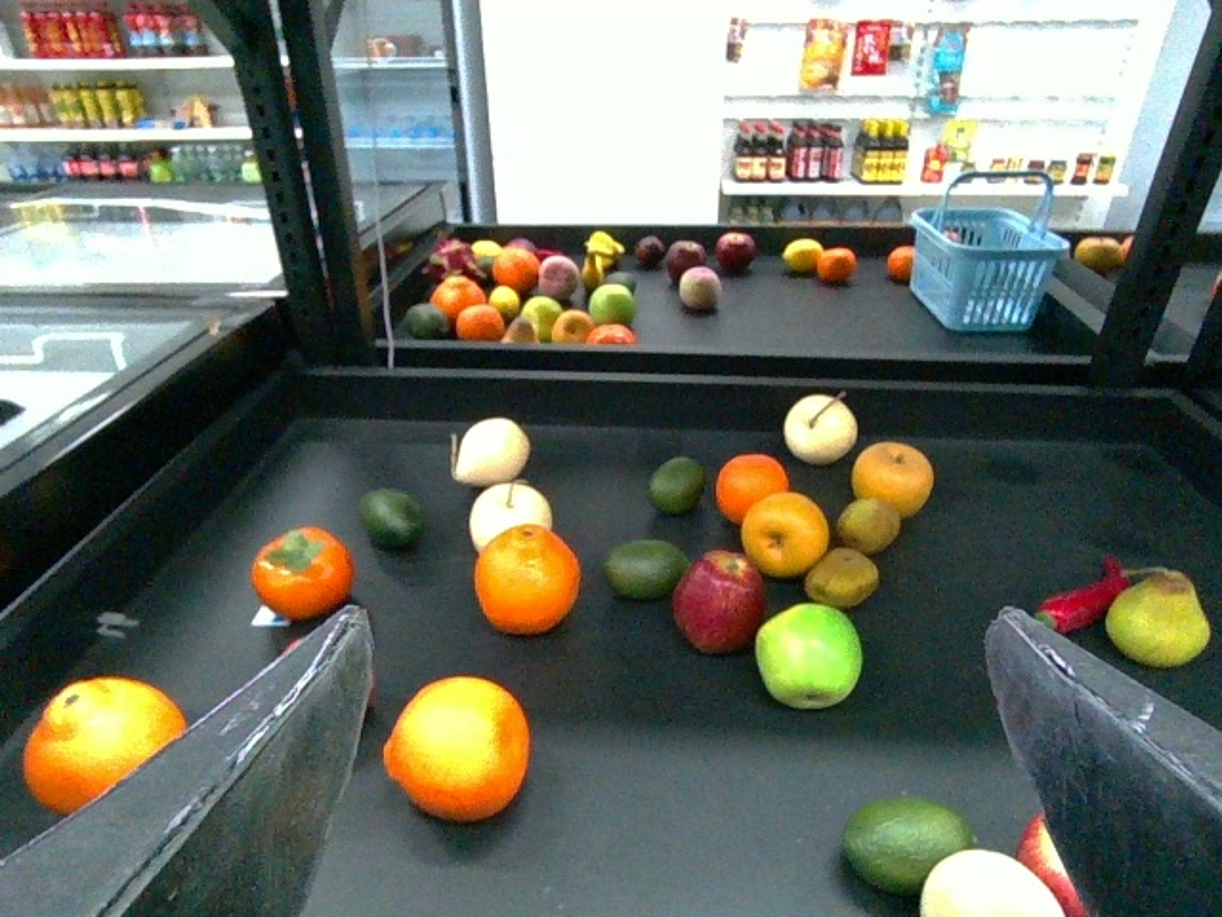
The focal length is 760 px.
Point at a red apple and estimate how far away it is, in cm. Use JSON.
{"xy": [718, 600], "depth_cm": 64.9}
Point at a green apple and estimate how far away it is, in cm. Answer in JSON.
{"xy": [808, 648], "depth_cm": 59.3}
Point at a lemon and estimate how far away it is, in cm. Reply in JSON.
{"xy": [804, 253], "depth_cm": 176.8}
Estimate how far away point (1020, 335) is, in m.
1.424
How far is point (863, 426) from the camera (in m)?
1.040
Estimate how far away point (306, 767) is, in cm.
8.3
